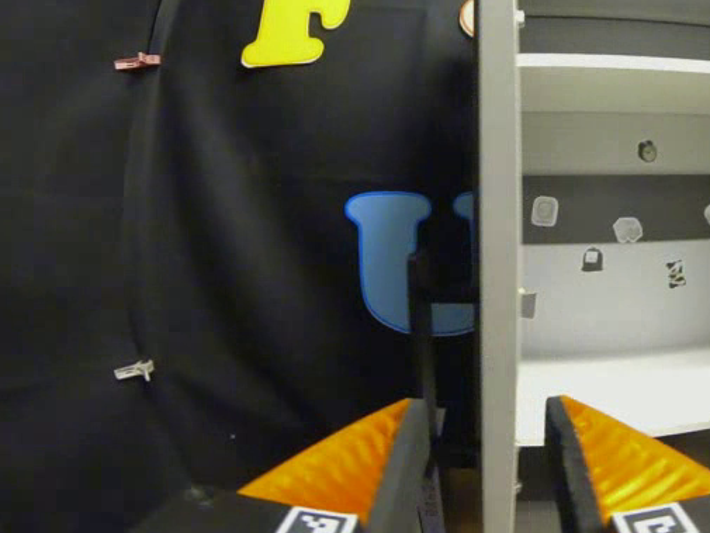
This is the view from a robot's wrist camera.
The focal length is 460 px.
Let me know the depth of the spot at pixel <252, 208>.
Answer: About 839 mm
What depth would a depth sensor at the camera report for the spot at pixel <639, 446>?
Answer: About 94 mm
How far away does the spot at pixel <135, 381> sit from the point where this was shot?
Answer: About 831 mm
